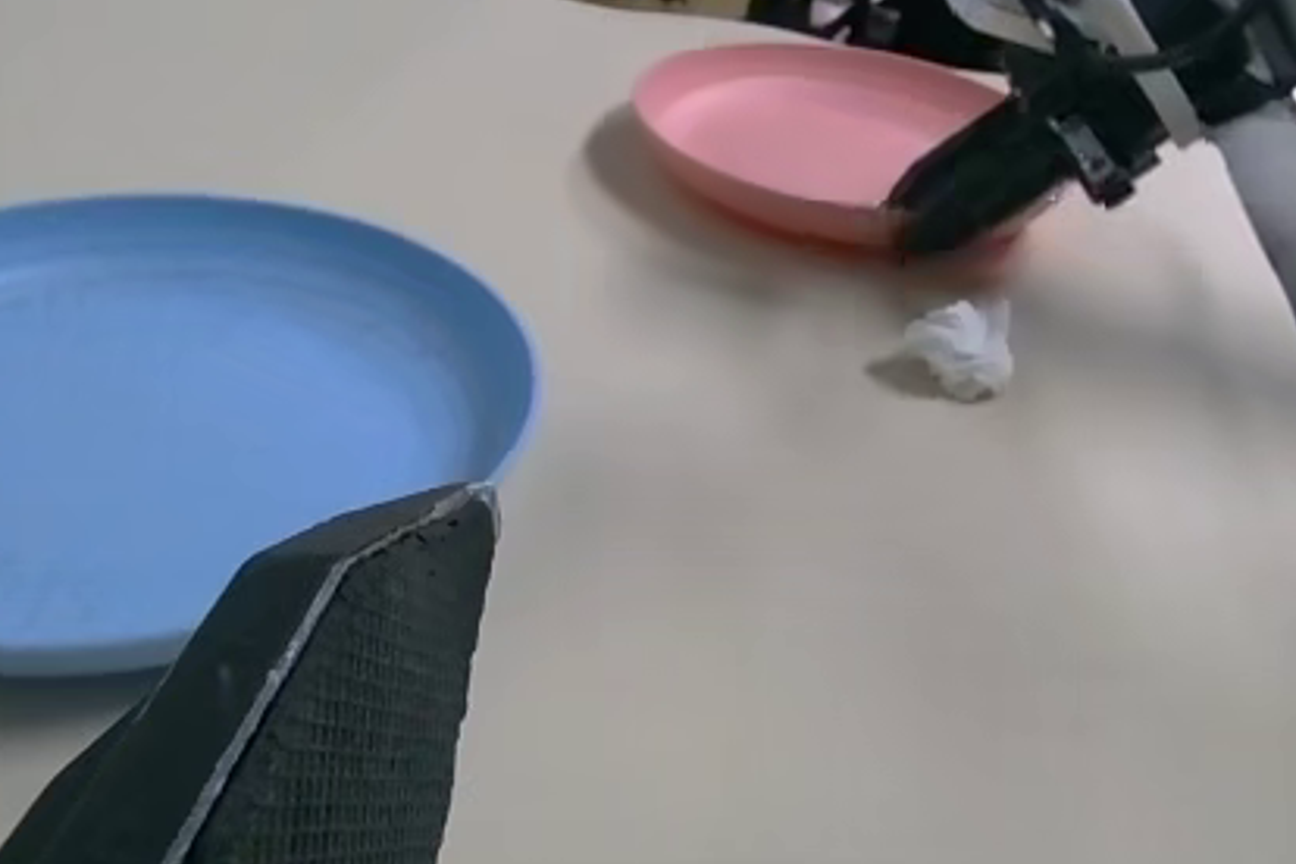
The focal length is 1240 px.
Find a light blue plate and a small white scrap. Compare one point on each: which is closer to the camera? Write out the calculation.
Light blue plate: pixel (76, 402), depth ≈ 31.8 cm
Small white scrap: pixel (953, 339), depth ≈ 41.5 cm
Comparison: 31.8 < 41.5
Answer: light blue plate
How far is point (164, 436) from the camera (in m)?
0.314
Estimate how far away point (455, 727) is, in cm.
9.3
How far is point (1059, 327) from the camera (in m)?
0.452
